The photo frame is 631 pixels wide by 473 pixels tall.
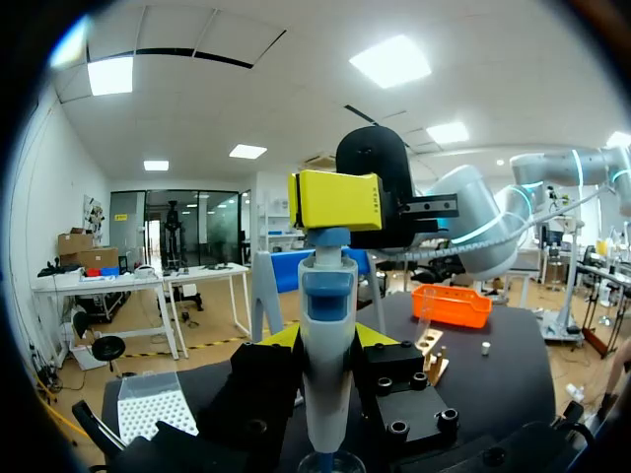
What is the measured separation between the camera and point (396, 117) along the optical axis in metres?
2.390

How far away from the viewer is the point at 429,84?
152.3cm

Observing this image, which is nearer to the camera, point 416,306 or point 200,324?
point 416,306

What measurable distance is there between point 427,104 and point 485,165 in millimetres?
2639

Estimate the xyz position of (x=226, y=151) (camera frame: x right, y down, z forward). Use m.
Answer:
(-1.896, -1.825, 3.394)

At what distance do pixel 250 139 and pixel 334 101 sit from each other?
1.659 m

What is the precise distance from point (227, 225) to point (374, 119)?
4931mm

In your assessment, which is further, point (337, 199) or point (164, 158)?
point (164, 158)

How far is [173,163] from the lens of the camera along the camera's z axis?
3.391 meters

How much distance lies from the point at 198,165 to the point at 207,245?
7.671 feet

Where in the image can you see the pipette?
(327, 365)

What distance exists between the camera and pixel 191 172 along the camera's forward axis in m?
4.249

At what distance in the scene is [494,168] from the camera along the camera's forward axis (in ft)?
10.962

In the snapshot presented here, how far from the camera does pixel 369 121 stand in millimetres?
2560

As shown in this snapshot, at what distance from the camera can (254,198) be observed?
4947 mm

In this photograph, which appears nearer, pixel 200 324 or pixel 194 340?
pixel 194 340

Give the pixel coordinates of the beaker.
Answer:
[331,461]

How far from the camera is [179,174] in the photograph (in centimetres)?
423.0

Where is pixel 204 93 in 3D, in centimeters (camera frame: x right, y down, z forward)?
(-136.6, -173.8, 159.1)
